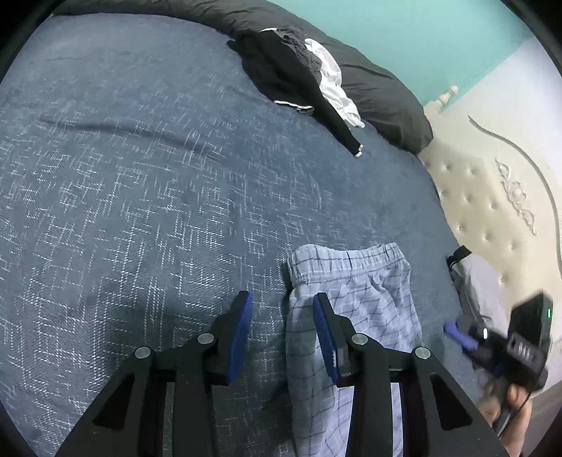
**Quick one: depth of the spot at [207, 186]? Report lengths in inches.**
Along the camera's viewing axis, the spot at [207, 186] is 6.2 in out.

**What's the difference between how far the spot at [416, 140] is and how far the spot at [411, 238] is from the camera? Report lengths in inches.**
With the spot at [411, 238] set to zero depth, the spot at [416, 140] sits at 15.3 in.

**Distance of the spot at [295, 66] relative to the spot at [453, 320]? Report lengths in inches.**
The segment joining the spot at [453, 320] and the spot at [295, 66] has a length of 26.2 in.

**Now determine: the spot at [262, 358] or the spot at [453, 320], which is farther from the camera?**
Between the spot at [262, 358] and the spot at [453, 320], the object deeper in the scene is the spot at [453, 320].

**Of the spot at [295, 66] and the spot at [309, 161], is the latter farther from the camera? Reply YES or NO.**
NO

